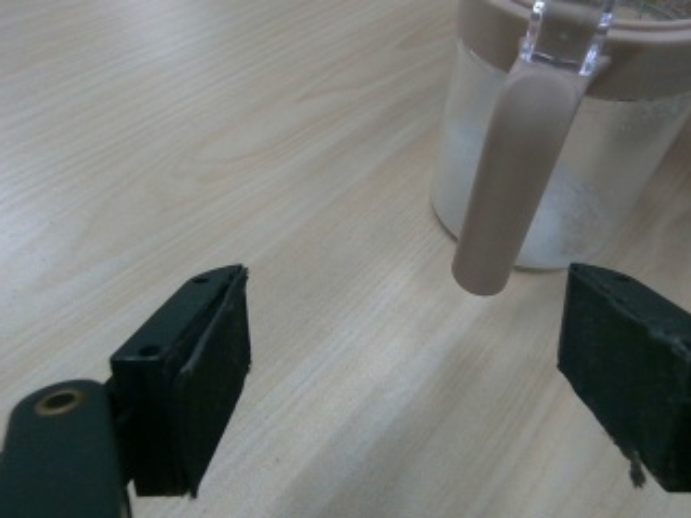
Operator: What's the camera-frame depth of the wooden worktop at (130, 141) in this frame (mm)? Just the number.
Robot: 243
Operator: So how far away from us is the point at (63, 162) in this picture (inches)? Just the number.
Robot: 9.2
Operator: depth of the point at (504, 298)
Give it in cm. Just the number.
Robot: 17.6
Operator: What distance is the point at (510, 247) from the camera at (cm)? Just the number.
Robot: 13.1
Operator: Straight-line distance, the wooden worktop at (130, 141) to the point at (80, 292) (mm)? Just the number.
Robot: 95
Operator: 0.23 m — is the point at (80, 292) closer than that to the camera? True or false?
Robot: True
